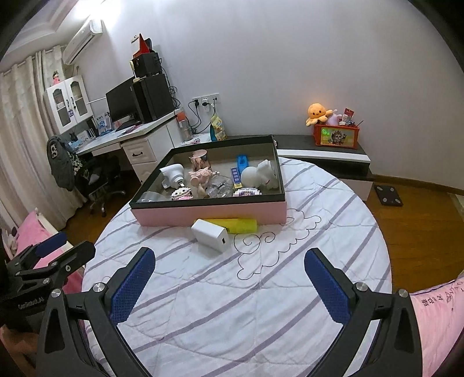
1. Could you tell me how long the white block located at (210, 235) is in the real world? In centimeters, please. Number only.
6.2
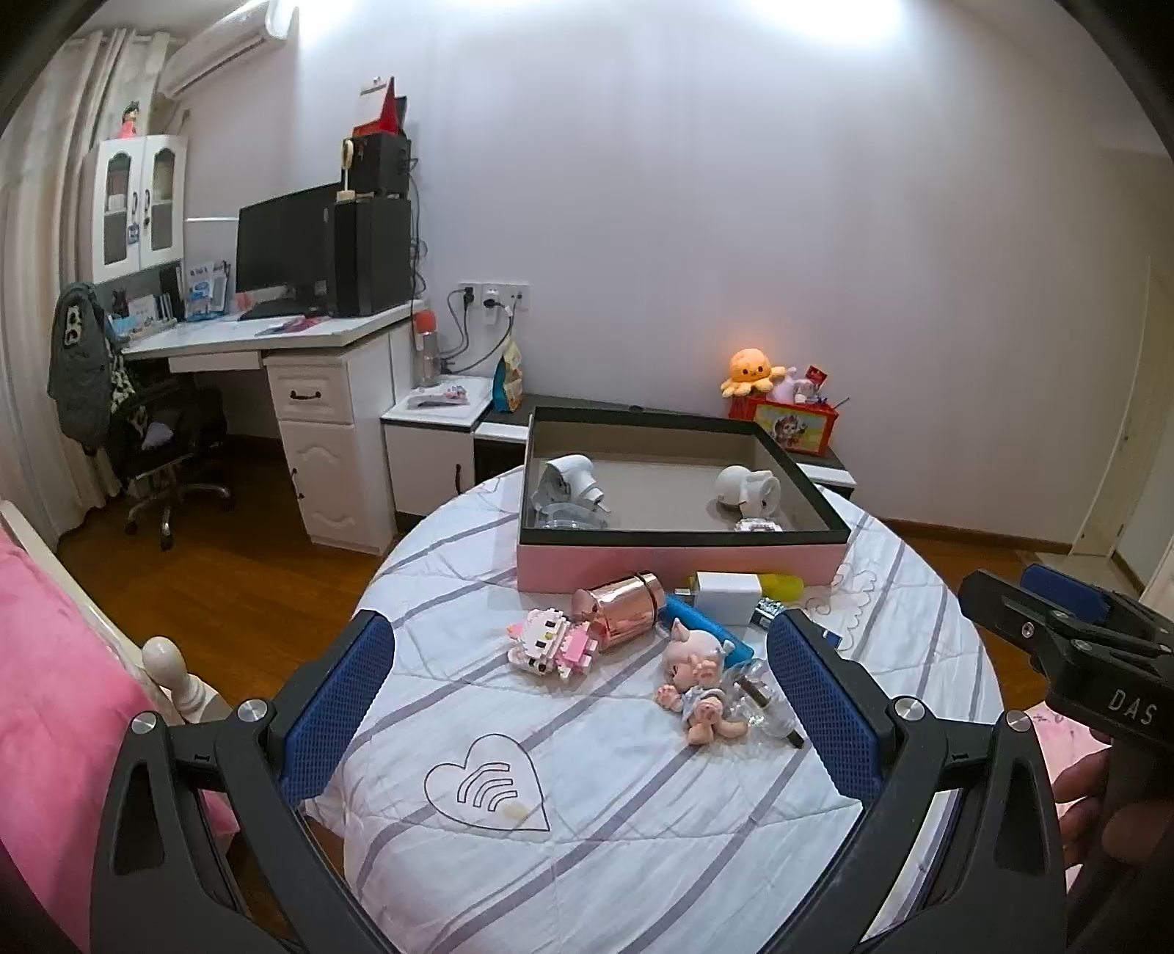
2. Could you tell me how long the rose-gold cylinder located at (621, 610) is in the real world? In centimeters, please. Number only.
5.7
